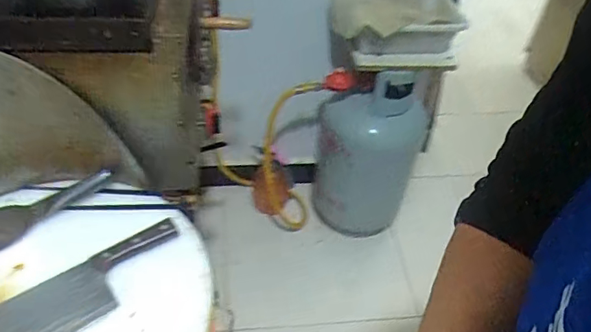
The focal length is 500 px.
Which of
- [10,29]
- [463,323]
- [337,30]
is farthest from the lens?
[337,30]

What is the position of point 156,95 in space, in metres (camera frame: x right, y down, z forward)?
(-0.222, -0.112, 0.805)

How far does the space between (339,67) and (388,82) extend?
0.155 m

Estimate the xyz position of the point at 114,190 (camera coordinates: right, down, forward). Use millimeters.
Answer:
(-278, 38, 772)

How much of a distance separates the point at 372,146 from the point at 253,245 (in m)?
0.554

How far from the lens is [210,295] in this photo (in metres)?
0.656

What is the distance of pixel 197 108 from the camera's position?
1.071m

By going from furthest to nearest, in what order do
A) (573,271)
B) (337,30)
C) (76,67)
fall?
1. (337,30)
2. (76,67)
3. (573,271)

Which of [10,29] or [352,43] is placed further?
[352,43]

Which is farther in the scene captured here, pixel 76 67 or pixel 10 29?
pixel 76 67

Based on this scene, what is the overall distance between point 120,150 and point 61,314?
24.9 cm

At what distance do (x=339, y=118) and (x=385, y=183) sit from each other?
341 millimetres

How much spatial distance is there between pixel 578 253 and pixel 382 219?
5.410 ft

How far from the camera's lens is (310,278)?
5.843ft

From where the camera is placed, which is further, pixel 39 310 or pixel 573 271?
pixel 39 310

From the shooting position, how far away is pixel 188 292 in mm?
655

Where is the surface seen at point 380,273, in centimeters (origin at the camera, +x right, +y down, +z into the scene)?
(32.2, 41.1, 192.2)

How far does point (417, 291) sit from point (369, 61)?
97.2 cm

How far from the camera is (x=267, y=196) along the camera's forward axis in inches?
76.18

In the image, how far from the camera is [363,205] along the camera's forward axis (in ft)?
5.767

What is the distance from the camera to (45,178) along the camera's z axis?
2.578ft

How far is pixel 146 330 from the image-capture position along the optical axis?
0.613 m

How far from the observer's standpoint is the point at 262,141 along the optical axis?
2085 millimetres
